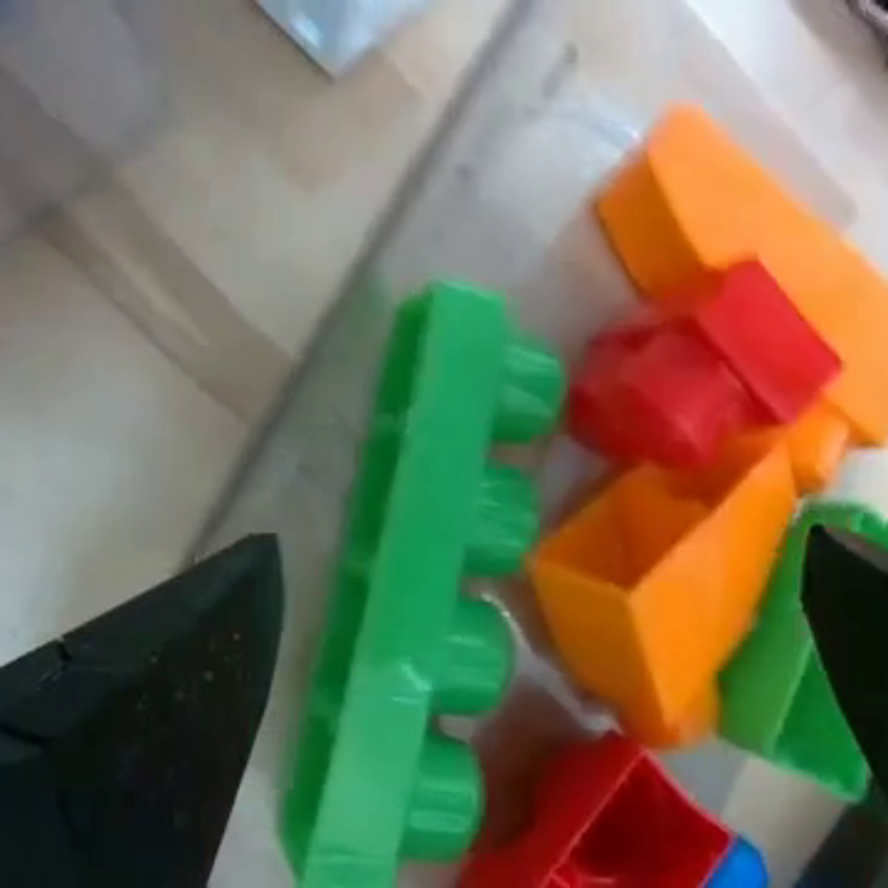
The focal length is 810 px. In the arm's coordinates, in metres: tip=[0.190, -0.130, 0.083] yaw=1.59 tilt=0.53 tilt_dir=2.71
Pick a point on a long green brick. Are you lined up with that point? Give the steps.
Long green brick: pixel (418, 593)
Spot straight below the gripper: (460, 561)
Gap right in the image: about -0.009 m
Gap up in the image: about -0.006 m
Image right, in the arm's axes = (cos(yaw), sin(yaw)) = (cos(1.59), sin(1.59)) = (-0.019, 1.000)
Image up, in the arm's axes = (-sin(yaw), cos(yaw)) = (-1.000, -0.019)
Move = gap right * image right + gap up * image up = -0.009 * (-0.019, 1.000) + (-0.006) * (-1.000, -0.019) = (0.006, -0.009) m
New position = tip + move = (0.190, -0.130) + (0.006, -0.009) = (0.196, -0.139) m
Distance to move = sqrt(0.006^2 + (-0.009)^2) = 0.011 m
Lined up (within 0.02 m)? 0.011 < 0.02, so yes
